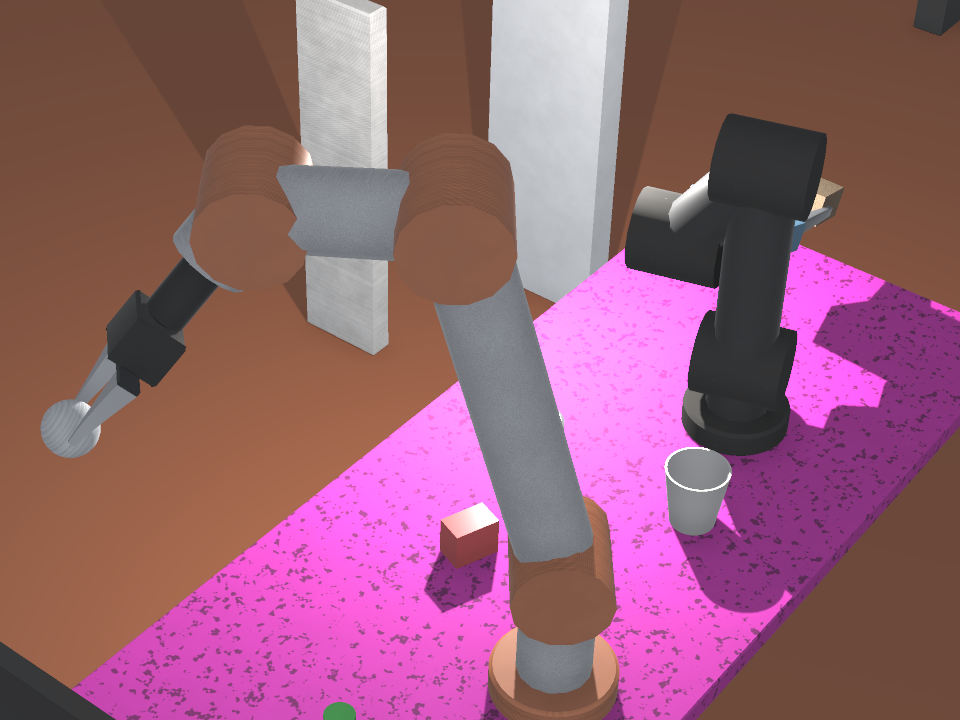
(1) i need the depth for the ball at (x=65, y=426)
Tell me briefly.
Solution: Around 1.87 m.
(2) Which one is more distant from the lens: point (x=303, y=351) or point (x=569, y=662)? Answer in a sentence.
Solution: Point (x=303, y=351) is further away.
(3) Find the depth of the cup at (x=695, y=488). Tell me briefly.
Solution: 2.36 m or so.
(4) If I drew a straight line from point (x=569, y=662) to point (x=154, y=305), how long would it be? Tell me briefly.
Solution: roughly 0.58 m
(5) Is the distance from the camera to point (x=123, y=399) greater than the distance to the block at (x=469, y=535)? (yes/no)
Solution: no
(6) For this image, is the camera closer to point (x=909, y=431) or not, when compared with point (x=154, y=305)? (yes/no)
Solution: no
